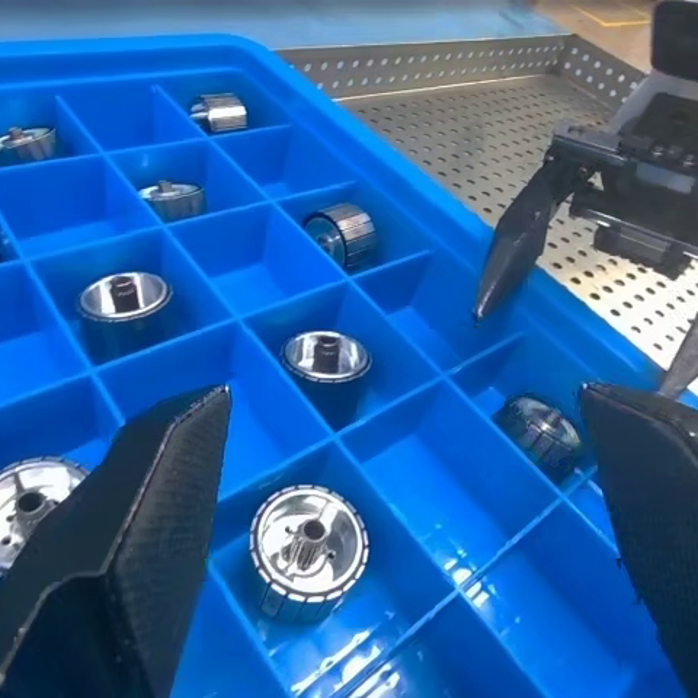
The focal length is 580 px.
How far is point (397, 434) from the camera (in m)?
0.218
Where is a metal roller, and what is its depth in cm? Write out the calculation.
Pixel: (310, 548)
Edges: (309, 486), (309, 621)
Apparent size = 621 − 486 = 135 px
Actual size ≈ 3.9 cm
Depth = focal length × actual size / apparent size = 580 × 3.9 / 135 = 16.8 cm
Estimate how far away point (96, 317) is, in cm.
21.0
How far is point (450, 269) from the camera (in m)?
0.257
